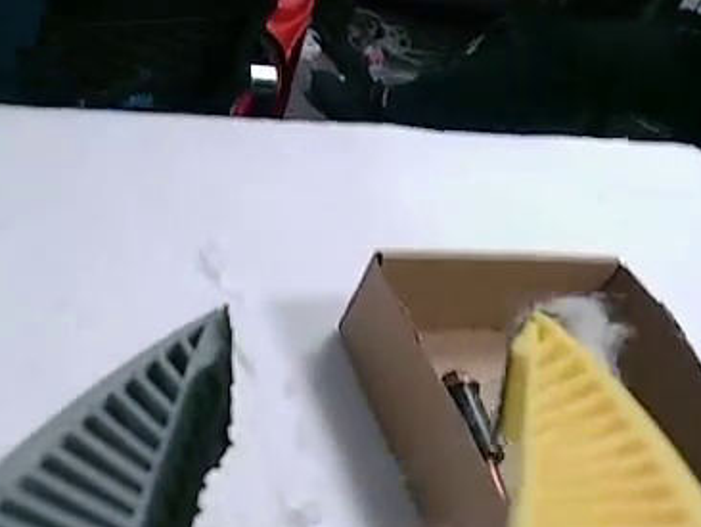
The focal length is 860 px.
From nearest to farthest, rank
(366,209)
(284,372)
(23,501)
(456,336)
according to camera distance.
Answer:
(23,501) < (284,372) < (456,336) < (366,209)

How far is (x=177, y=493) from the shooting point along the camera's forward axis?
10.0 centimetres

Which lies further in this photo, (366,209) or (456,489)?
(366,209)

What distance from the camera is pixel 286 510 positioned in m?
0.323

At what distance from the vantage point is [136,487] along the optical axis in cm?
9.4

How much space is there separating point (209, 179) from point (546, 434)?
366 millimetres

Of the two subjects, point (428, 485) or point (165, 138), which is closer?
point (428, 485)

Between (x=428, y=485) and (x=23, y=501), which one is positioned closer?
(x=23, y=501)

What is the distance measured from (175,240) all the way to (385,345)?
0.382 ft

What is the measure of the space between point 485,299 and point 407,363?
0.085 m

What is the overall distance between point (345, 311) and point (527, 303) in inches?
3.96

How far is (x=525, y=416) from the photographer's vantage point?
0.113 metres

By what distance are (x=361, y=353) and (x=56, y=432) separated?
28.6 cm

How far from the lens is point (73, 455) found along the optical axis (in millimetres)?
99

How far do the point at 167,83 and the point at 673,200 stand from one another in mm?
400

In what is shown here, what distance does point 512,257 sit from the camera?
1.352ft

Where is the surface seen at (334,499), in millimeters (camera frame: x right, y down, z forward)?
(-6, 88, 334)

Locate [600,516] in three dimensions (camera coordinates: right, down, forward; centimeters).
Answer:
(2.6, 2.7, 9.6)

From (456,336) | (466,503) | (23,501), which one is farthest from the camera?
(456,336)

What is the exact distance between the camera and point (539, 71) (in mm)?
1772

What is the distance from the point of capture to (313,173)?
0.493m

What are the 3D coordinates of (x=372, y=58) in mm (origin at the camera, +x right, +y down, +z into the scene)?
(50, -462, 1927)

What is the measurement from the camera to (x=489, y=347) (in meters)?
0.431
